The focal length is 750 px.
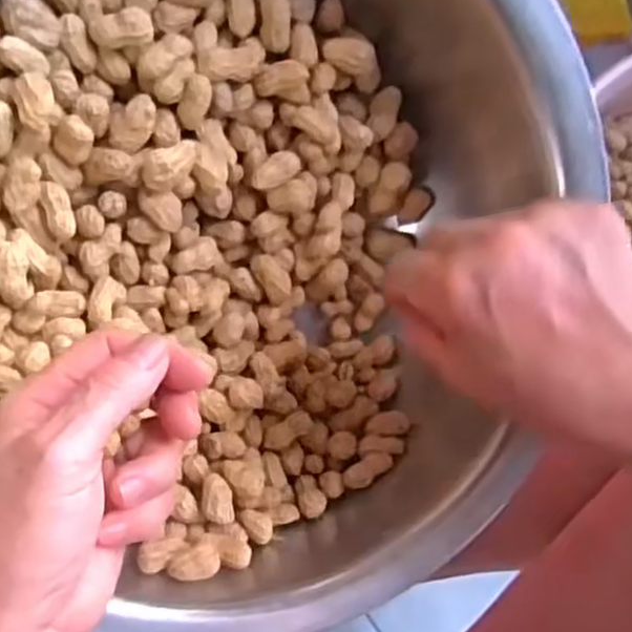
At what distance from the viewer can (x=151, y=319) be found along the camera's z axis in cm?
37.6

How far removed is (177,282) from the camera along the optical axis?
37.8 centimetres

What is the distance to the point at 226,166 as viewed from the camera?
0.37 metres

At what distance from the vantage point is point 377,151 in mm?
417

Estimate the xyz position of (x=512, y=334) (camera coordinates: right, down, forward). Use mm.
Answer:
(69, 9, 291)

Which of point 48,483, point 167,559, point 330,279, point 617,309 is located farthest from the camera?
point 330,279

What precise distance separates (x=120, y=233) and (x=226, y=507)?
14.4 centimetres

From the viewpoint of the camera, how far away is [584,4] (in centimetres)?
78.6

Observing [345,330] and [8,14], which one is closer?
[8,14]

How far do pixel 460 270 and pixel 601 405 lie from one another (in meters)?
0.07

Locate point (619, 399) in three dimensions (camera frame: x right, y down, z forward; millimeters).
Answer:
(104, 32, 283)

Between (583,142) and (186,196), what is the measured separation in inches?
6.93

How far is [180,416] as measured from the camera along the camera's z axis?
0.28 meters

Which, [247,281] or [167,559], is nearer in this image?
[167,559]

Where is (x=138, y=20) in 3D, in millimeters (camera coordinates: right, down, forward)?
(-80, -127, 339)

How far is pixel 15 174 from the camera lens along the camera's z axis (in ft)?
1.06

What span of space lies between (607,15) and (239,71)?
1.857 ft

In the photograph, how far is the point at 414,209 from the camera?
43.2 cm

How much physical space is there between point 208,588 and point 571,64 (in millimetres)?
280

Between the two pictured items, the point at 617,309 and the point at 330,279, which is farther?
the point at 330,279

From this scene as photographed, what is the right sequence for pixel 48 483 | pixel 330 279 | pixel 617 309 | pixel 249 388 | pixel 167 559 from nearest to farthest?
pixel 48 483 < pixel 617 309 < pixel 167 559 < pixel 249 388 < pixel 330 279

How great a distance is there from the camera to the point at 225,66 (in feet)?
1.17

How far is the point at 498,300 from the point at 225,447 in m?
0.16
